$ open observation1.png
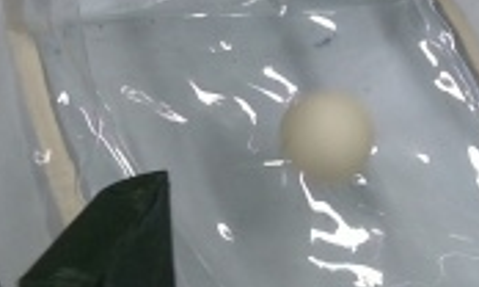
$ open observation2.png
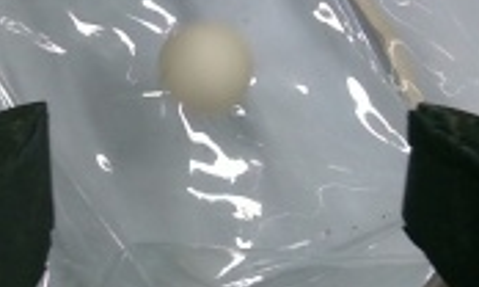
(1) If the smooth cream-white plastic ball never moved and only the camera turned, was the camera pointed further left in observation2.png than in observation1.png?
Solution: no
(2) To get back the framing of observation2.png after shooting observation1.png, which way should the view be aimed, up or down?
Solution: down
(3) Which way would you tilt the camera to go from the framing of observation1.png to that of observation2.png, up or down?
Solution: down
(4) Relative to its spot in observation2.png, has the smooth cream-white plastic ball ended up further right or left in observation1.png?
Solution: right
